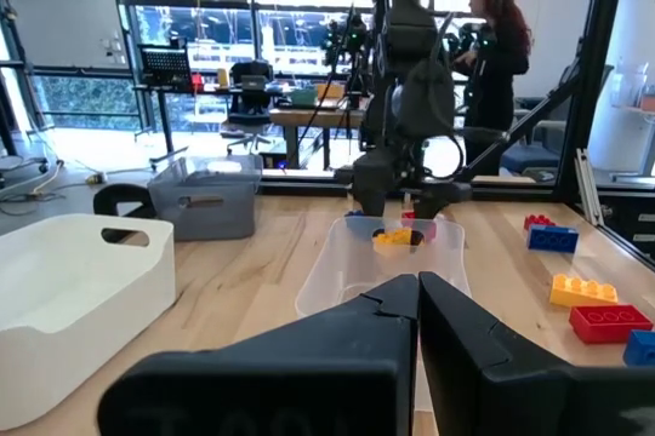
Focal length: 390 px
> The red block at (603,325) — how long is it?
7.2 cm.
